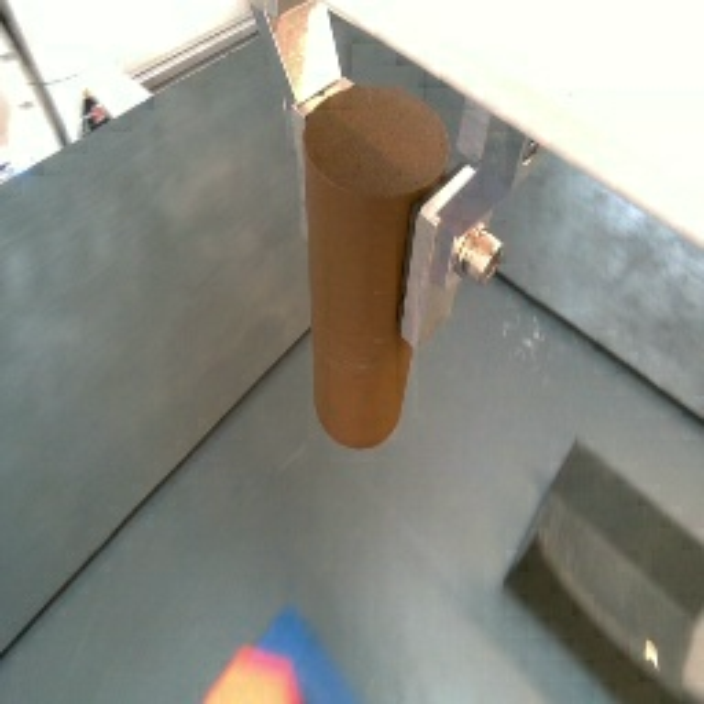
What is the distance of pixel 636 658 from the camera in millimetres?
264

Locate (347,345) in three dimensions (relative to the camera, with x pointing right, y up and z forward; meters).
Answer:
(0.001, 0.003, 0.151)

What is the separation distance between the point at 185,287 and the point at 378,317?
28.0cm

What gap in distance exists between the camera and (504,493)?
373mm

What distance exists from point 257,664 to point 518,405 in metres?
0.321

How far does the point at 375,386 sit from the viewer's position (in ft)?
0.542

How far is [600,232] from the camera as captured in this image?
0.438m

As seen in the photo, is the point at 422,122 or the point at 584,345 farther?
the point at 584,345

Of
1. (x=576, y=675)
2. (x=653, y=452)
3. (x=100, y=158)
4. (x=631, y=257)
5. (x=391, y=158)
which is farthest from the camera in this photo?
(x=631, y=257)

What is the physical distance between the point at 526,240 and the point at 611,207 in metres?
0.083

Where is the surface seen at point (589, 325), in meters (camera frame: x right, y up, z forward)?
(0.256, 0.023, 0.445)

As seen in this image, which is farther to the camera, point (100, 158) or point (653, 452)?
point (653, 452)

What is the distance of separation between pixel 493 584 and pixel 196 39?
0.848 m

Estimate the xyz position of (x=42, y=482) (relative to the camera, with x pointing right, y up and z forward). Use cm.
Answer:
(-22.5, -7.2, 31.9)

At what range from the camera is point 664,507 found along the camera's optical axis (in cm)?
36.8

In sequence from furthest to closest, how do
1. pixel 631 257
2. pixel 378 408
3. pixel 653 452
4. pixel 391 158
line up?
pixel 631 257, pixel 653 452, pixel 378 408, pixel 391 158

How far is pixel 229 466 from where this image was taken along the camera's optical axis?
38.3cm

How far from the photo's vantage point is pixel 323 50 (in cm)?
13.5

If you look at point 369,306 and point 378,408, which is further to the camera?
point 378,408

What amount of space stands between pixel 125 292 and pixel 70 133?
0.181 m

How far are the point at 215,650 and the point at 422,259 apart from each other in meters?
0.291

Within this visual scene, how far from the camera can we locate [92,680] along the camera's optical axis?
304 millimetres

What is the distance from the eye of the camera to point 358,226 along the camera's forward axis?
120 mm
